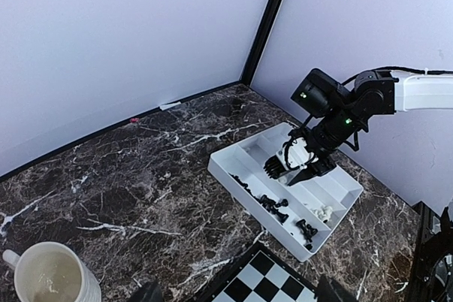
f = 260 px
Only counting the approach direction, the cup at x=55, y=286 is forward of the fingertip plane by 102 mm.
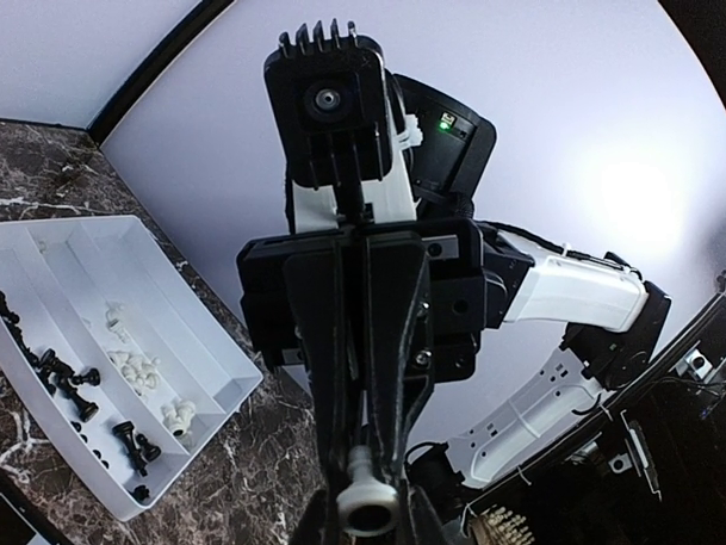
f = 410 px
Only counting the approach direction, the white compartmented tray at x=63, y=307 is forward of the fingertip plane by 196 mm.
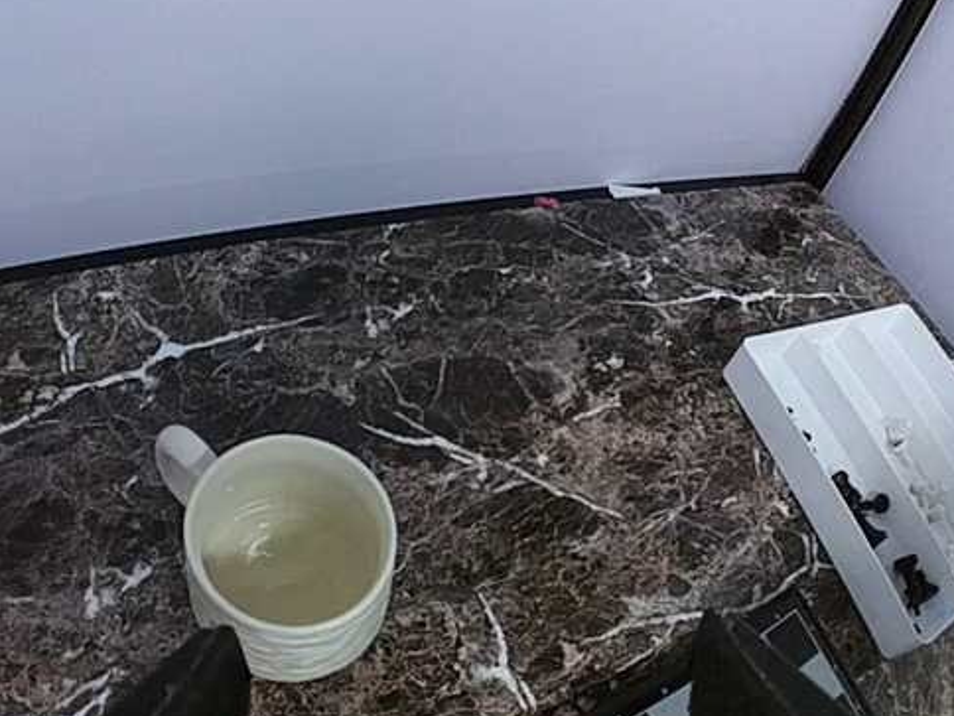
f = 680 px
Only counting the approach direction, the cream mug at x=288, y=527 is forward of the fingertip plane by 186 mm.
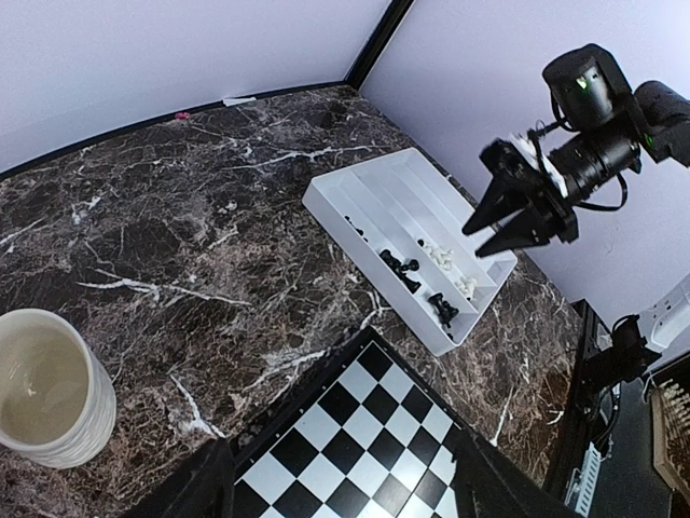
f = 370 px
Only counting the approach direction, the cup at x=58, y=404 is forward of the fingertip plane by 88 mm.
